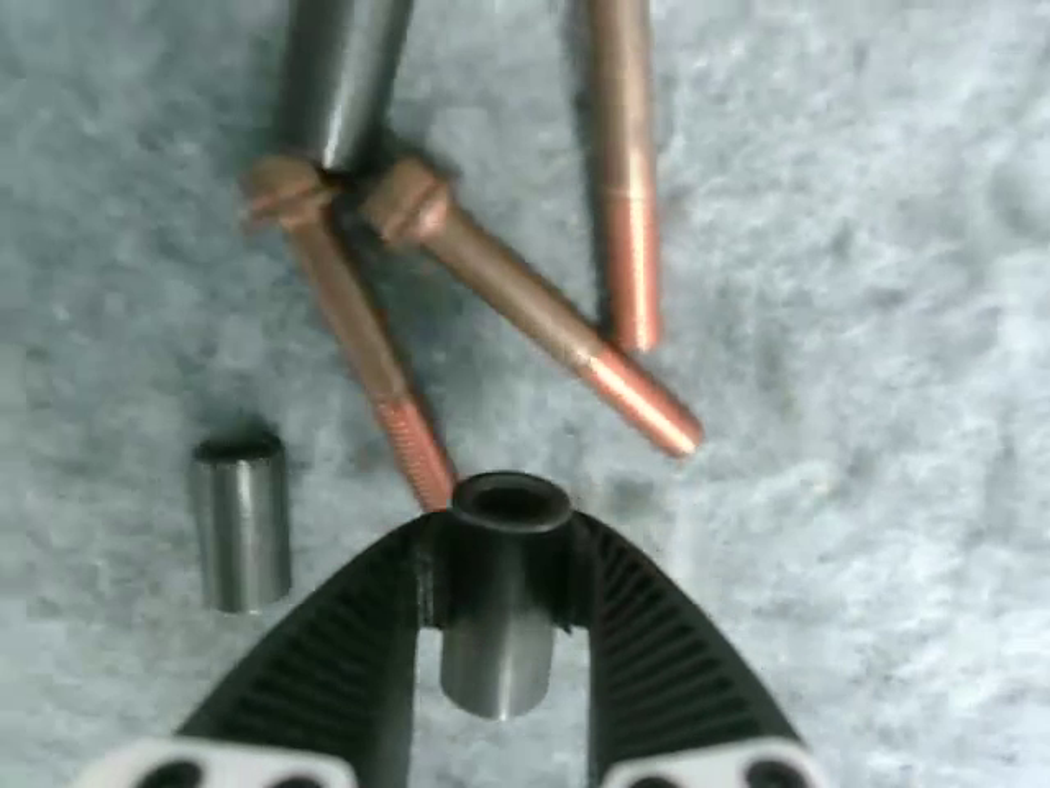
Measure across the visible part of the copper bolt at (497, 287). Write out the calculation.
Physical size ~ 7.3 cm
Edges: (382, 179), (672, 453)
Apparent size = sqrt((672 - 382)**2 + (453 - 179)**2) = 399 px
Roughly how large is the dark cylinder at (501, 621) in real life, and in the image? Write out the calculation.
Physical size ~ 3.9 cm
Edges: (495, 718), (512, 473)
Apparent size = sqrt((512 - 495)**2 + (718 - 473)**2) = 246 px
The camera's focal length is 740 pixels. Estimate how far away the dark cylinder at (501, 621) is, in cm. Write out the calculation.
Distance = focal length * physical size / apparent size = 740 * 3.9 / 246 = 11.7 cm
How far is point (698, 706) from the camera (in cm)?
8.5
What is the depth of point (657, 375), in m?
0.143
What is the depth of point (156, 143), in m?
0.135
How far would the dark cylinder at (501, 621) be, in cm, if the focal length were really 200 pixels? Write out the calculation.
Distance = focal length * physical size / apparent size = 200 * 3.9 / 246 = 3.2 cm
